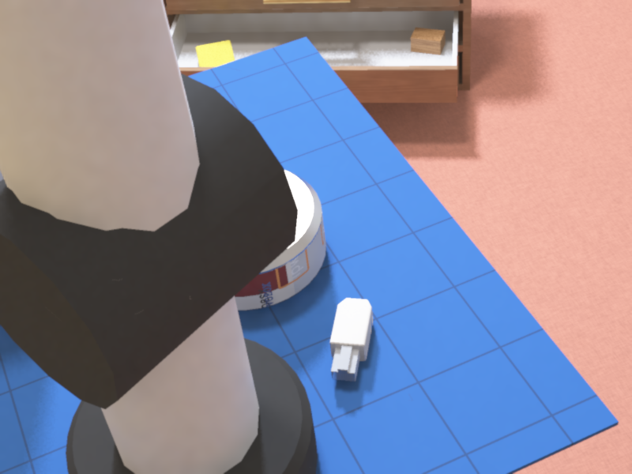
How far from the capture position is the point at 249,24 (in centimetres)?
210.3

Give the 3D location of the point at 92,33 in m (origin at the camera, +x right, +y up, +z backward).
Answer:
(-0.061, 0.055, -0.282)

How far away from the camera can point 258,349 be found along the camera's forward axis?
0.48 metres

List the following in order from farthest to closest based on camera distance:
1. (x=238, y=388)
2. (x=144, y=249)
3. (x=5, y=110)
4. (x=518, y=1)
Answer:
(x=518, y=1)
(x=238, y=388)
(x=144, y=249)
(x=5, y=110)

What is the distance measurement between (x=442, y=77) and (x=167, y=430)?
152.7 centimetres

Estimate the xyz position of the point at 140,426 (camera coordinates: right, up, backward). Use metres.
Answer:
(-0.069, -0.074, -0.406)

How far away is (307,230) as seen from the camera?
0.54 meters

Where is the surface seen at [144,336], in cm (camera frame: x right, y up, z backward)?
(-5.6, -3.2, -33.6)

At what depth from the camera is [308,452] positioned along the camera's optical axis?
449 millimetres

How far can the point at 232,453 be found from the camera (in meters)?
0.43

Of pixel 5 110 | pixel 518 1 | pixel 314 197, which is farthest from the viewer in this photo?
pixel 518 1

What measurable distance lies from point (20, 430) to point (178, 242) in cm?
21.6

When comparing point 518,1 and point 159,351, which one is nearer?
point 159,351

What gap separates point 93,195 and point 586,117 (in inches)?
71.09

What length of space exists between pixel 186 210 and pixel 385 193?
0.894ft

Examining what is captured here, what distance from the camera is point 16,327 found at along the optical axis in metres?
0.37

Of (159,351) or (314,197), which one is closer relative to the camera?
(159,351)

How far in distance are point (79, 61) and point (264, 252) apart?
0.367 feet

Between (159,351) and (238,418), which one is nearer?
(159,351)

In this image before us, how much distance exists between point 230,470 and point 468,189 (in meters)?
1.50

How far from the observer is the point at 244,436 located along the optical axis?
1.436ft

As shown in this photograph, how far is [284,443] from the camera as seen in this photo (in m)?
0.45

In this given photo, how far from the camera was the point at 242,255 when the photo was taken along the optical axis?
0.36 metres
